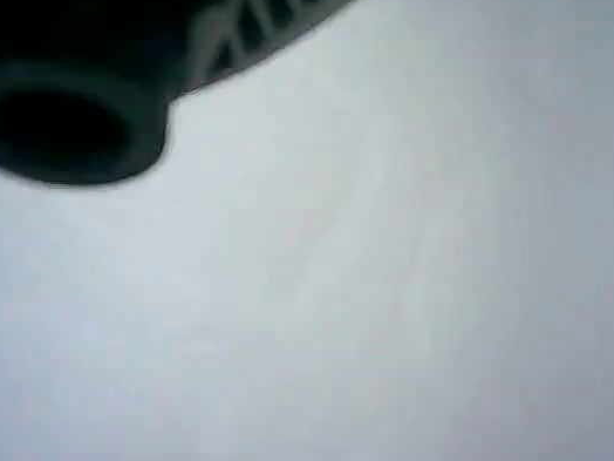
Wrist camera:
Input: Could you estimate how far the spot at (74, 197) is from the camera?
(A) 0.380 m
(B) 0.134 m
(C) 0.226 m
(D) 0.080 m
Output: C
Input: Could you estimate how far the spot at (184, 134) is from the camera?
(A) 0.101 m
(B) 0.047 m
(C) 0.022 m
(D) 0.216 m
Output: D
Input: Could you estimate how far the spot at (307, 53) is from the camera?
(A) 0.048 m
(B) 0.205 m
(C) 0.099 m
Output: B
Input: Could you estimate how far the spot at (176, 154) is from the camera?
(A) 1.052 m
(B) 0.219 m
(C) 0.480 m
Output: B
